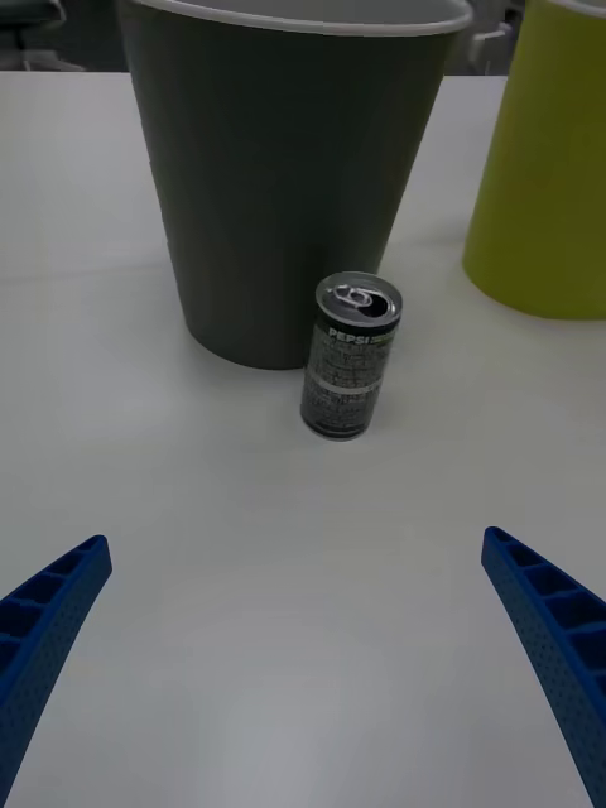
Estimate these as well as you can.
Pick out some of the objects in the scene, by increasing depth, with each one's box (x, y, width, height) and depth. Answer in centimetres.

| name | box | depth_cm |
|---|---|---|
| dark gray cup | [120, 0, 351, 369] | 25.3 |
| black pepsi can | [300, 271, 103, 170] | 28.6 |
| yellow-green cup | [463, 0, 143, 319] | 43.0 |

